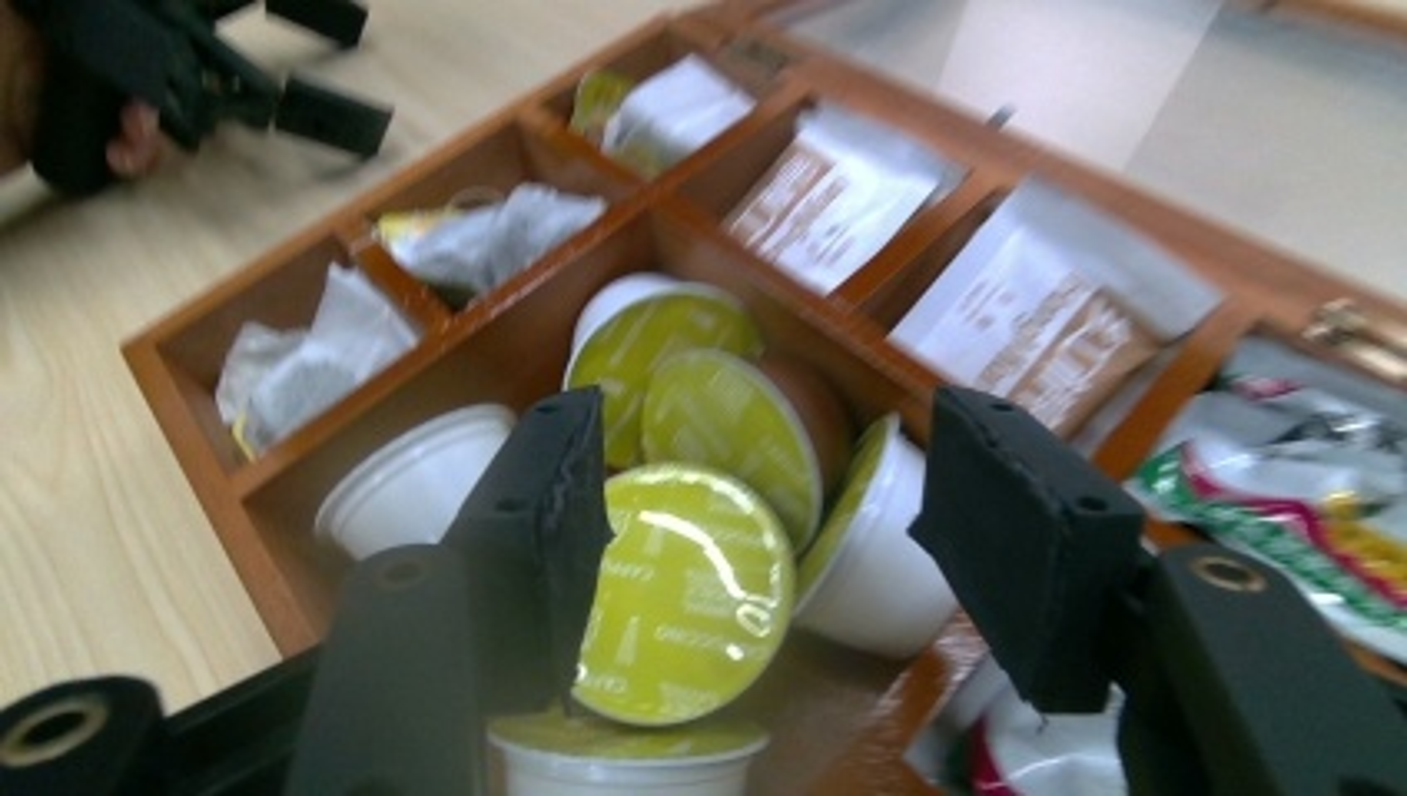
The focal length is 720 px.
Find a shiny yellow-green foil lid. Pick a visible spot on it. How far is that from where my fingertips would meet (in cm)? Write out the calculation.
Where the fingertips would meet: pixel (759, 439), depth ≈ 11.2 cm
Shiny yellow-green foil lid: pixel (685, 595), depth ≈ 14.5 cm
Ahead = object depth - fingertip depth = 14.5 - 11.2 = 3.3 cm
Right of the fingertips ≈ -1.2 cm
Down from the fingertips ≈ 3.3 cm
Total distance = √(ahead² + right² + down²) = √(3.3² + (-1.2)² + 3.3²) = 4.8 cm
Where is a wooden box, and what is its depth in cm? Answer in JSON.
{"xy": [197, 396], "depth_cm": 18.8}
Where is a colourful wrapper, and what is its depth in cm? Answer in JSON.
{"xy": [1289, 456], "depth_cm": 14.0}
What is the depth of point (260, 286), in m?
0.199
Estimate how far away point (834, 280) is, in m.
0.189
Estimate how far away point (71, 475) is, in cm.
23.1
